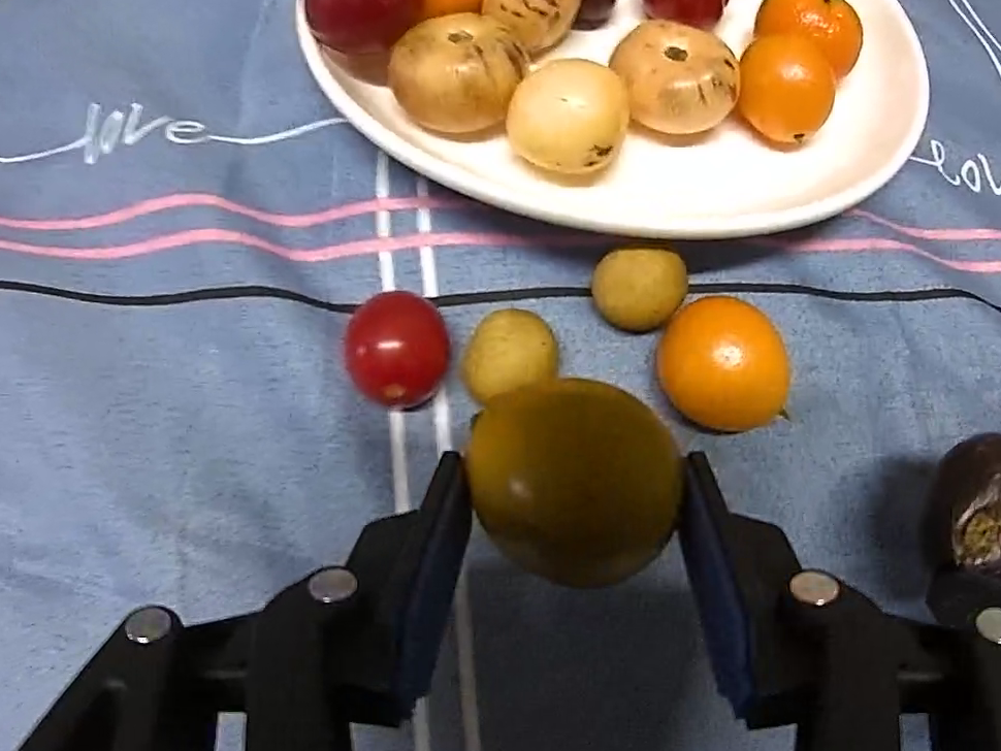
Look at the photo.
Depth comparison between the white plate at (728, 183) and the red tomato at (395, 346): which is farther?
the white plate

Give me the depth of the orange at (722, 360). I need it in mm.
about 163 millimeters

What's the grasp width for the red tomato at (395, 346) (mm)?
about 29 millimeters

